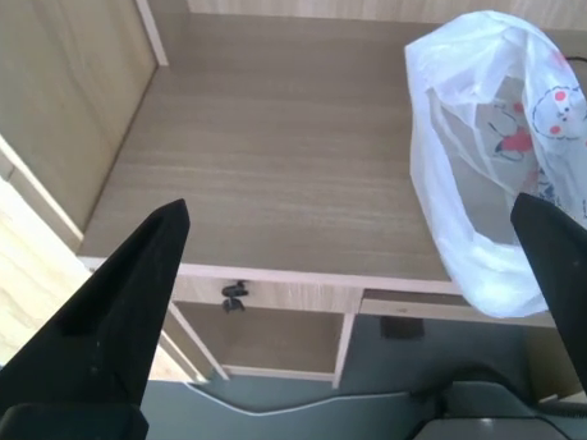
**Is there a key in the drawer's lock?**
Yes, there appears to be a dark key in the lock on the drawer front.

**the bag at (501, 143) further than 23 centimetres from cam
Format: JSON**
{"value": true}

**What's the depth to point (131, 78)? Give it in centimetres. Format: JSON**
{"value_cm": 55.6}

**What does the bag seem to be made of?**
The bag seems to be made of thin plastic.

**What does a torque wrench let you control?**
How tightly a bolt is turned

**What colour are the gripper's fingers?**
The gripper's fingers are black.

